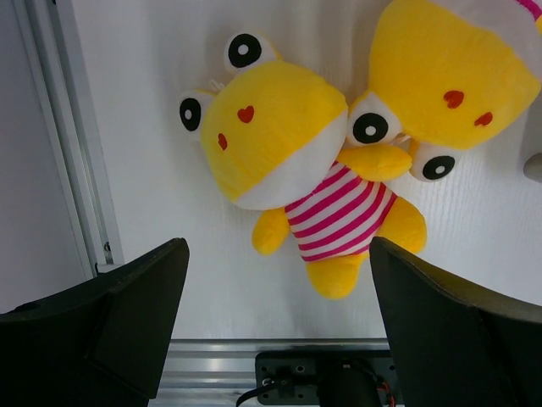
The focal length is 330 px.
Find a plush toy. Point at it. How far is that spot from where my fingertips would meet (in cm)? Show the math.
Where the fingertips would meet: pixel (277, 246), depth: about 14.9 cm
Plush toy: pixel (273, 131), depth: about 20.4 cm
Forward = object depth - fingertip depth = 20.4 - 14.9 = 5.5 cm
Right of the fingertips: about -0.2 cm
Down from the fingertips: about -6.4 cm
Straight-line distance = sqrt(forward^2 + right^2 + down^2) = sqrt(5.5^2 + (-0.2)^2 + (-6.4)^2) = 8.4 cm
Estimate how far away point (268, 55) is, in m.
0.22
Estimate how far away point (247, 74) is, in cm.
21.5
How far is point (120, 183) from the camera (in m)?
0.31
